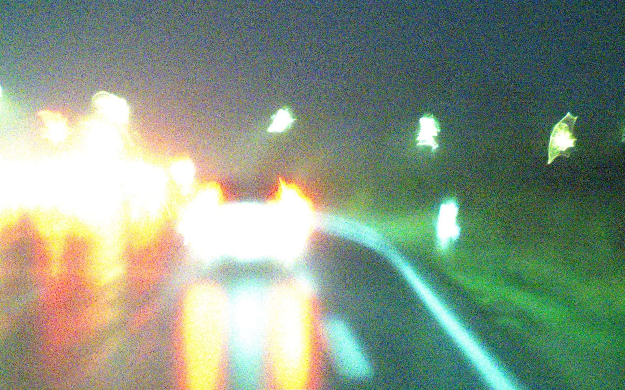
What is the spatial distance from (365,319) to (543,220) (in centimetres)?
1687

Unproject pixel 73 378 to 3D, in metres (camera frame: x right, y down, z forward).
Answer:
(-1.75, 1.37, 8.22)

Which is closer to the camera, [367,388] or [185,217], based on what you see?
[367,388]

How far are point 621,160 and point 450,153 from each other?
18.6 m

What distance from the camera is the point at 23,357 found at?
9.03m

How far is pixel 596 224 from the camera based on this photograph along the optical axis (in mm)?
23360

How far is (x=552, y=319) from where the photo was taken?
1211 centimetres

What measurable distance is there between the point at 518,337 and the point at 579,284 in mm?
6869

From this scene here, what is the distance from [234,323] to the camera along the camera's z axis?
15716 mm

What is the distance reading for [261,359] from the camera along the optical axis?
1563 cm

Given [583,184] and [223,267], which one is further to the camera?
[583,184]

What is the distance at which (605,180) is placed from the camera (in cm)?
2712

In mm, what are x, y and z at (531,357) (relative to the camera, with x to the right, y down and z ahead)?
(1833, 1372, 9252)

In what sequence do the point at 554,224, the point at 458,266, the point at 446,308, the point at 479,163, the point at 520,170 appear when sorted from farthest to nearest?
the point at 479,163 → the point at 520,170 → the point at 554,224 → the point at 458,266 → the point at 446,308

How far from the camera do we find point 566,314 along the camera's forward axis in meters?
12.5

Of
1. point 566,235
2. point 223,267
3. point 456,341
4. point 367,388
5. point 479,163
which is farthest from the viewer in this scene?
point 479,163

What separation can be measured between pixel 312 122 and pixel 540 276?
43.1 meters

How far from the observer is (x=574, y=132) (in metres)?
29.6

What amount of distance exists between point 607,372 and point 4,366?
4820 millimetres

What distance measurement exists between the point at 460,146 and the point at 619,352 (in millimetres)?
33128

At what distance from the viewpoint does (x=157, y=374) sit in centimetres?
838

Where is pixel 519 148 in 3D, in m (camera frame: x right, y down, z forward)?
(6.55, -1.32, 34.98)

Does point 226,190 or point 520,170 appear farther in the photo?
point 520,170
